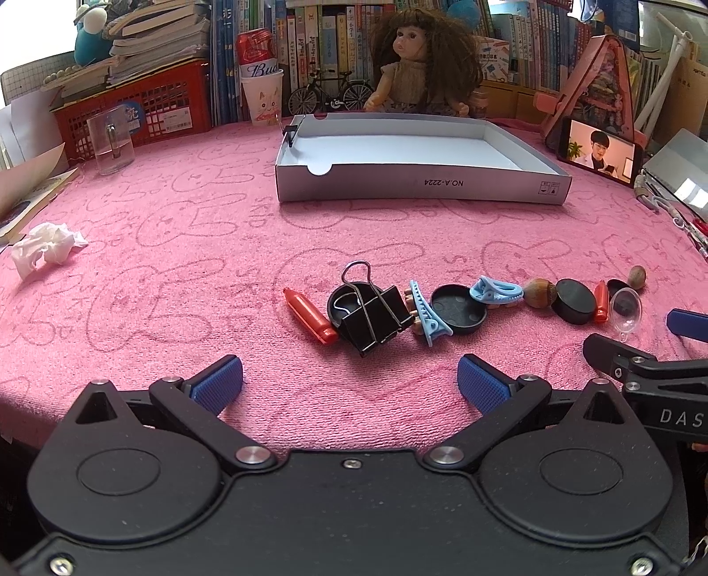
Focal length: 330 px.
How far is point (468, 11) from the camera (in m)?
0.47
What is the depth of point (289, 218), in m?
0.27
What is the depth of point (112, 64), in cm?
38.8
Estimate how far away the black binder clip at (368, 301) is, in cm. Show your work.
True size ≈ 3.6 cm
Edges: (333, 325), (393, 285)
Size in pixels = √((393 − 333)² + (325 − 285)²) = 72 px
Distance from the camera = focal length × true size / size in pixels = 330 × 3.6 / 72 = 16.5 cm
